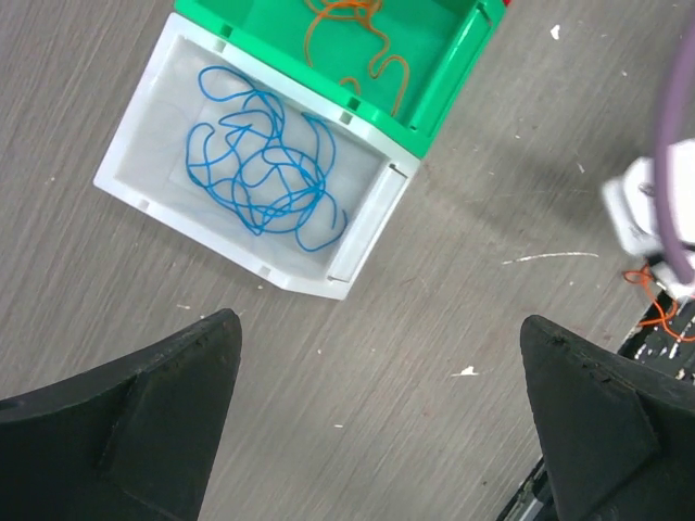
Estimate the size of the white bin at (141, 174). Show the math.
Physical size ≈ 18.3 cm
Edge pixels: (132, 97), (379, 235)
Size in the image = √((379 − 132)² + (235 − 97)²) = 283 px
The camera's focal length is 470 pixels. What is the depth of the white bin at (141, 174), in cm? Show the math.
Distance = focal length × physical size / size in the image = 470 × 18.3 / 283 = 30.4 cm
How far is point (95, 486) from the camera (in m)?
0.075
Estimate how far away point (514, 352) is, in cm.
39.7
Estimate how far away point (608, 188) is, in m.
0.235
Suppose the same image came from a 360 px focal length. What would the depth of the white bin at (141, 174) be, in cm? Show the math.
Distance = focal length × physical size / size in the image = 360 × 18.3 / 283 = 23.3 cm
